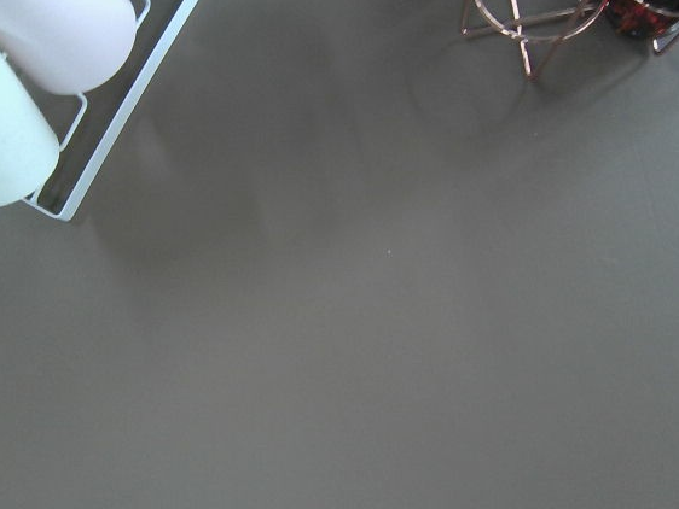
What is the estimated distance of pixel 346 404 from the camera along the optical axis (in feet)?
1.21

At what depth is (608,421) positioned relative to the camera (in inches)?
13.95

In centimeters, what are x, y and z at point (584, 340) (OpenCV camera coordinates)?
(15.8, 5.6, 36.0)

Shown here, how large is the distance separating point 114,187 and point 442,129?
0.23 meters

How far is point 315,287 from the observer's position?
1.232 ft

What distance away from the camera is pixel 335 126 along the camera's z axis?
0.38 meters

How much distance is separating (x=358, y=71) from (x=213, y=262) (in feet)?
0.54

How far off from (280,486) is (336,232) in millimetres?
172

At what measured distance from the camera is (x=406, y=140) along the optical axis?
38.0cm

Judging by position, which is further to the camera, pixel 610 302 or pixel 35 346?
pixel 35 346

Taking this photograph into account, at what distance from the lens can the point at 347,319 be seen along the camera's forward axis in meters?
0.37

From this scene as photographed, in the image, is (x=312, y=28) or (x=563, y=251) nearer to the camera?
(x=563, y=251)

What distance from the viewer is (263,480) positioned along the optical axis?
0.37 m

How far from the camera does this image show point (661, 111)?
36.9 centimetres

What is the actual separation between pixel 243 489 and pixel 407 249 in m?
0.19

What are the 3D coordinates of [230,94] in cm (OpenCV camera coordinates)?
(-7.5, -11.0, 39.1)

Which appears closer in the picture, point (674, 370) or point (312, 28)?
point (674, 370)

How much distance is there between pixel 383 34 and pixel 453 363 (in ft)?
0.74

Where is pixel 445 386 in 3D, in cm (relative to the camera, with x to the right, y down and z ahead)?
(6.9, 8.6, 36.4)

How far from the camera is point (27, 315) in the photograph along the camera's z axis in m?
0.39

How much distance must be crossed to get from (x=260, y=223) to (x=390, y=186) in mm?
92
